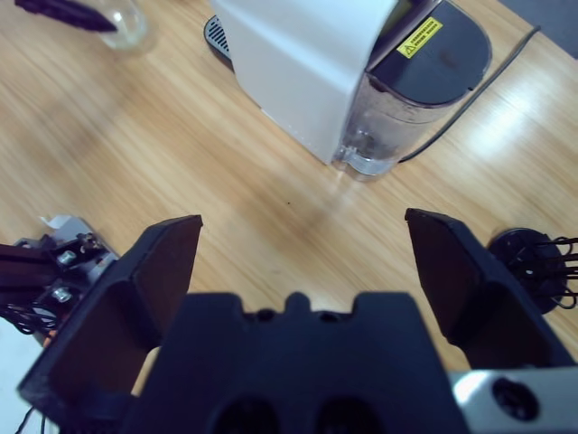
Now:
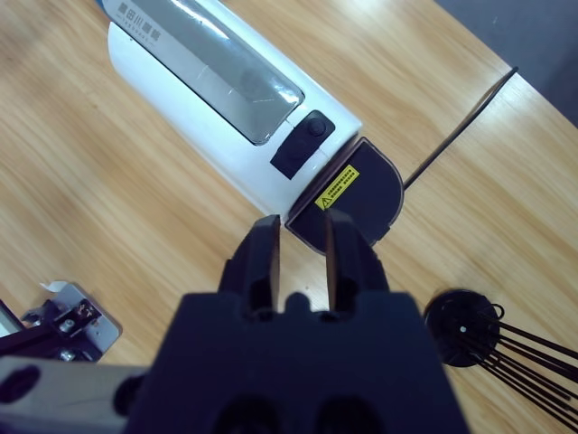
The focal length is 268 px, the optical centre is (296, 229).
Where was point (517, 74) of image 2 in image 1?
[540, 33]
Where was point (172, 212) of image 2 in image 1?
[201, 145]
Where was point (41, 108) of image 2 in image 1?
[70, 46]
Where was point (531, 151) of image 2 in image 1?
[565, 98]
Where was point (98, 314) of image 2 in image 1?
[106, 250]
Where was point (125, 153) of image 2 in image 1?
[155, 86]
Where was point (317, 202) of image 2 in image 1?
[400, 49]
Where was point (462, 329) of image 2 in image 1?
[529, 272]
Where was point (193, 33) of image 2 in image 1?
out of view
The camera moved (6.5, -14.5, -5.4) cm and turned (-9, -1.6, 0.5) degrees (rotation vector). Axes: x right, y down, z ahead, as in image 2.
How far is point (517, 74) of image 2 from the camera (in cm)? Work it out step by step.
Match in image 1: (540, 33)
Lens distortion: too large to triangulate
Depth ≈ 40.3 cm
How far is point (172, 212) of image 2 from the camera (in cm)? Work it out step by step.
Match in image 1: (201, 145)
Lens distortion: small
Corrected for the turn = (201, 145) rotated by (9, 1.6, -0.5) degrees = (203, 98)
Parallax in y = 98 − 212 = -114 px
Pixels from centre = 98 − 229 = -131 px
Depth = (focal length × move down − pixels from centre × move ahead) ÷ parallax = (268 × (-14.5) − (-131) × (-5.4)) ÷ (-114) = (-3886 − 707.4) ÷ (-114) = -4593.4 ÷ (-114) = 40.3 cm
